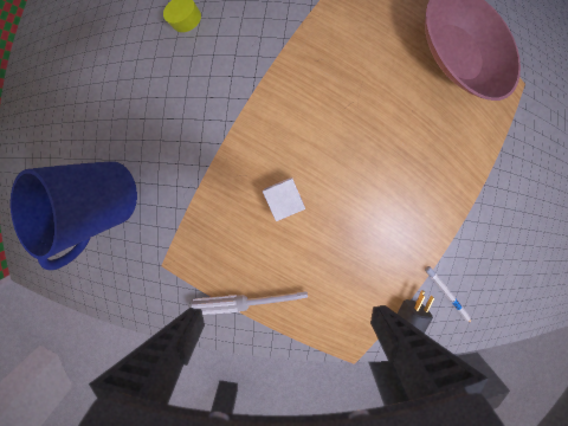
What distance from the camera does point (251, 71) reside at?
0.214 m

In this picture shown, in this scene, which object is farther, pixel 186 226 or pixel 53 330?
pixel 53 330

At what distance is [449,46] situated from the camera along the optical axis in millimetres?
197

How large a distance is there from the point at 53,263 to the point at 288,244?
8.94 inches

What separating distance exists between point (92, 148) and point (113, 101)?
56 millimetres

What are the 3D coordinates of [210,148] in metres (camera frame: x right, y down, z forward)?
(-0.068, -0.059, 0.229)

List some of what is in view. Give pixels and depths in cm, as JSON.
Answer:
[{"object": "mug", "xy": [73, 204], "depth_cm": 14.7}, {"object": "cylinder", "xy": [182, 14], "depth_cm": 18.1}, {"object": "screwdriver", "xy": [238, 302], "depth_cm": 24.3}, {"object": "plug", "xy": [417, 312], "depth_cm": 22.7}, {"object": "pencil", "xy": [447, 292], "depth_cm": 24.8}, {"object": "block", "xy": [283, 199], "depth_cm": 21.7}]

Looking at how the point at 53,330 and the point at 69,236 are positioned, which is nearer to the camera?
the point at 69,236

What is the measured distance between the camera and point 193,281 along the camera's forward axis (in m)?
0.256

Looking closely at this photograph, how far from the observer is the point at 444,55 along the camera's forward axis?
199mm

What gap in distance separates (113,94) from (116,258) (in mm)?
180

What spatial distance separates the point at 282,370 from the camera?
1.304 meters

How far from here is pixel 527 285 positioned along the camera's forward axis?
25.6cm

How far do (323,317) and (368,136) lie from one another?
188 mm

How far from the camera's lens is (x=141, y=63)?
0.211 metres

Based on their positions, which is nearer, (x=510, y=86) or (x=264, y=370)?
(x=510, y=86)

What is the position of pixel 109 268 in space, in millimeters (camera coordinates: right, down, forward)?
(-204, 64, 257)

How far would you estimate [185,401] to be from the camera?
1399 millimetres
